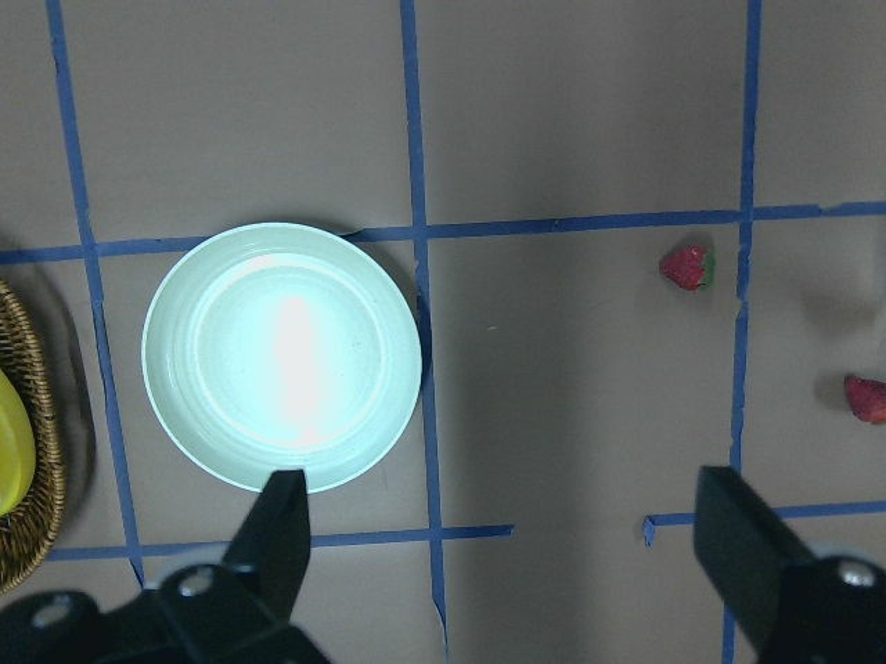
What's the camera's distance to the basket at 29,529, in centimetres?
47.9 cm.

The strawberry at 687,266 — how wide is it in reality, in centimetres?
3.6 cm.

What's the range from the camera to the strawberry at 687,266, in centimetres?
45.2 cm.

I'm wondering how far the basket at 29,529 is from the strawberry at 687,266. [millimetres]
516 mm.

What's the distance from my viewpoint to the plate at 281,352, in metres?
0.477 m.

